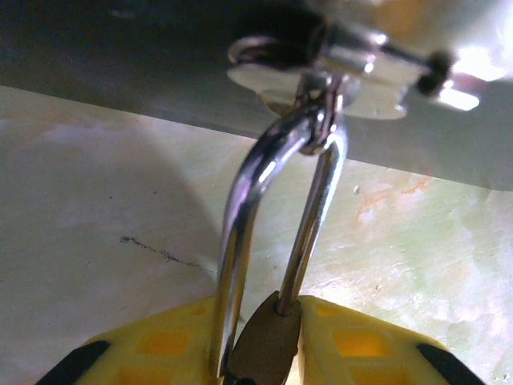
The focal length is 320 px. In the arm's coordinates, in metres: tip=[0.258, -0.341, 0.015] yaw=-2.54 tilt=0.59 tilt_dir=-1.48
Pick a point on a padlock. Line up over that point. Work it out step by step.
Padlock: pixel (264, 351)
Going straight down, the gripper lands at: (260, 290)
Gap right in the picture ≈ -0.005 m
Gap up in the picture ≈ -0.006 m
Picture right, in the arm's axes = (cos(yaw), sin(yaw)) = (cos(-2.54), sin(-2.54)) = (-0.824, -0.566)
Picture up, in the arm's axes = (-sin(yaw), cos(yaw)) = (0.566, -0.824)
Move = gap right · picture right + gap up · picture up = -0.005 · (-0.824, -0.566) + (-0.006) · (0.566, -0.824) = (0.001, 0.008) m
Goal = tip + move = (0.258, -0.341) + (0.001, 0.008) = (0.259, -0.333) m
Length of the move = √(0.001² + 0.008²) = 0.008 m
Lined up already (within 0.02 m)? 0.008 < 0.02, so yes
